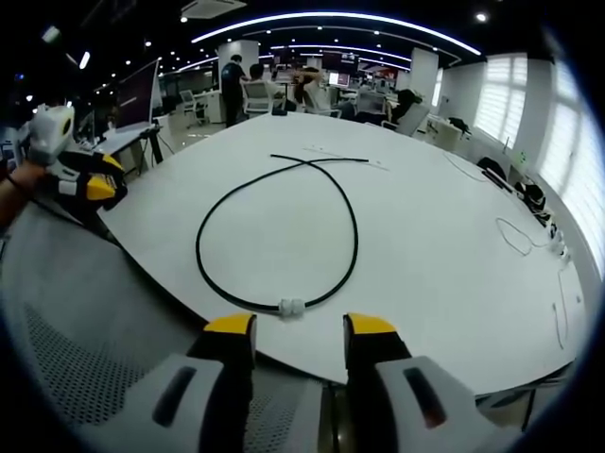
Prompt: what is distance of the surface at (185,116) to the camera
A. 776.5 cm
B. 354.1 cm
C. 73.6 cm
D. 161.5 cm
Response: B

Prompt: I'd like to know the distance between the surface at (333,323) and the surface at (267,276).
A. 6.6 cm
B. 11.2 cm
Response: B

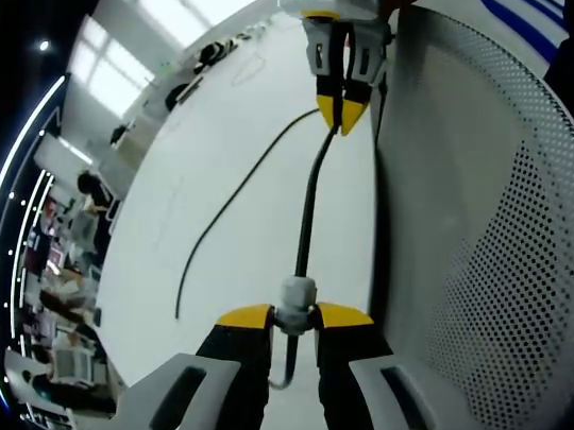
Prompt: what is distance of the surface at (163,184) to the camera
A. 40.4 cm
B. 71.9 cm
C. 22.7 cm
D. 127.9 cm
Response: B

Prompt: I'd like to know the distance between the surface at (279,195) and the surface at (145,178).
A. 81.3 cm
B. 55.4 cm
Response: A

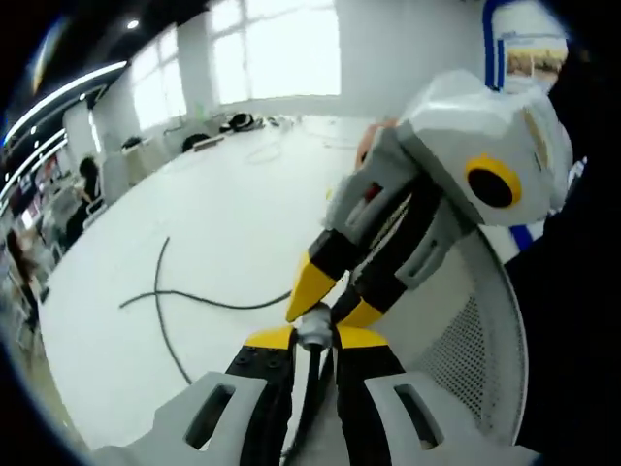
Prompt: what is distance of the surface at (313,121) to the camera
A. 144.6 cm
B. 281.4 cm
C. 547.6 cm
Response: A

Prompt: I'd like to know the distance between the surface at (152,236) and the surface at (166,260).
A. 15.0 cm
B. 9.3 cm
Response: A

